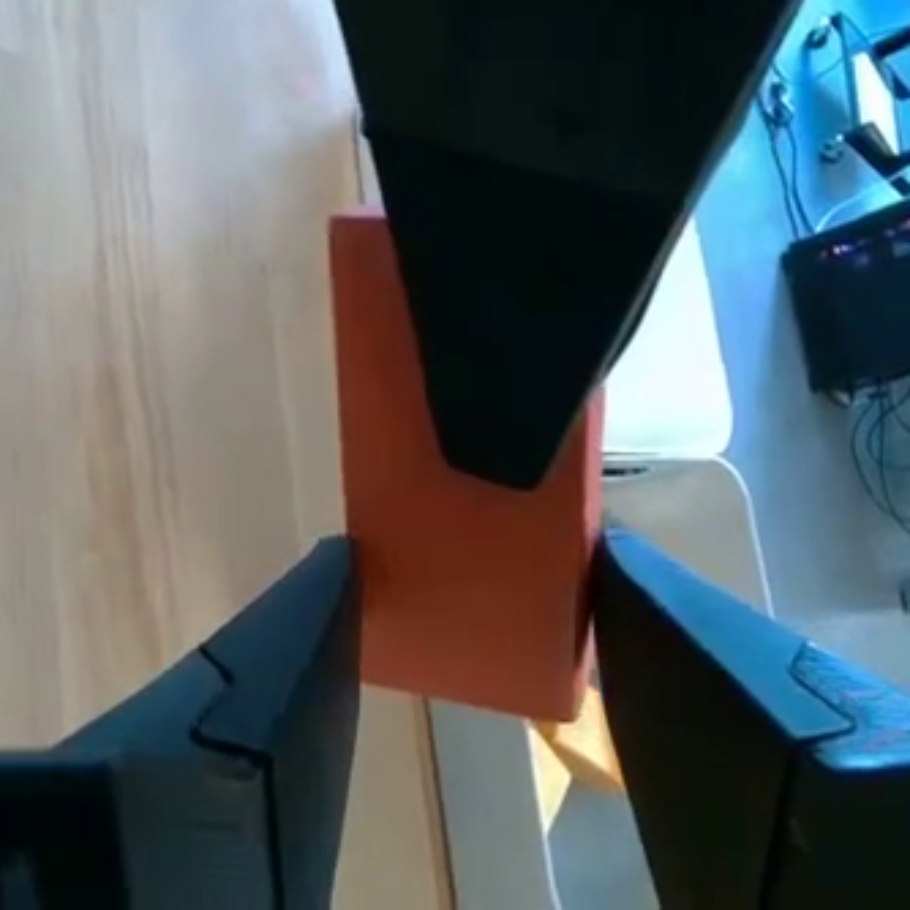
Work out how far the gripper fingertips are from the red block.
0.011 m
